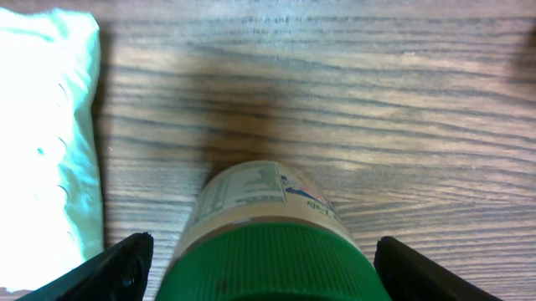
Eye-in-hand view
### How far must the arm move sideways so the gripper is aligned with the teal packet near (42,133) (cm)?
8.0 centimetres to the left

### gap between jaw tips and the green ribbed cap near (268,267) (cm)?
3.6 centimetres

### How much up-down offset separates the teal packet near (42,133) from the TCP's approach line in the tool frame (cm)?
3.6 centimetres up

